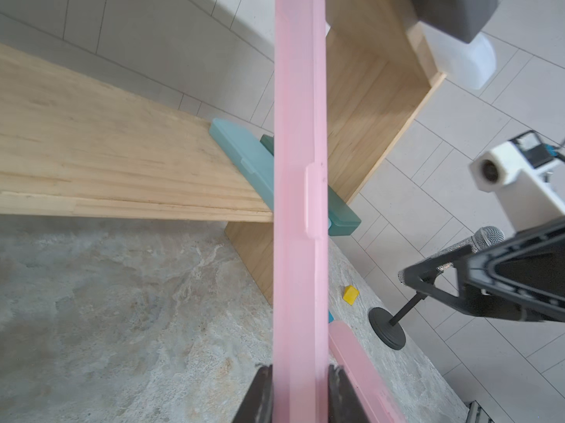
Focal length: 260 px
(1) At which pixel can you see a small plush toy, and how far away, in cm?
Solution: The camera can't see the small plush toy from here.
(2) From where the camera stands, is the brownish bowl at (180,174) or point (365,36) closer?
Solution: I can't tell, because I don't see any brownish bowl.
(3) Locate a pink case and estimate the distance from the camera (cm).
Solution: (299,187), 9.3 cm
